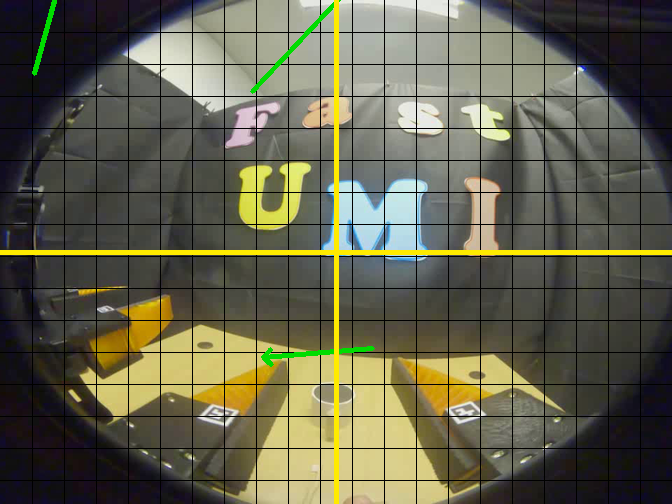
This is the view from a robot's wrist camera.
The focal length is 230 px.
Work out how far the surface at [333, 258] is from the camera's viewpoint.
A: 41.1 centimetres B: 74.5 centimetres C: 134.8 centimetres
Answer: B
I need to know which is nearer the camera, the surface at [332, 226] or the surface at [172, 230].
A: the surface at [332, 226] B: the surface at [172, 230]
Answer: A
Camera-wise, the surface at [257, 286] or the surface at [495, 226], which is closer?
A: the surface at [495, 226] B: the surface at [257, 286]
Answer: A
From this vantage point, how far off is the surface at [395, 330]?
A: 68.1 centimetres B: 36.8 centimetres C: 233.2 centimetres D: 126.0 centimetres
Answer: A
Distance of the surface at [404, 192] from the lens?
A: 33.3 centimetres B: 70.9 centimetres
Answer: B
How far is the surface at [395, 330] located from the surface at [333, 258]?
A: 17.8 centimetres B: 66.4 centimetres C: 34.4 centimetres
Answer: C
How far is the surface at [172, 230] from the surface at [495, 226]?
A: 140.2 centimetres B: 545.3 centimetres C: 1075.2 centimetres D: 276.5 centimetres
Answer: A
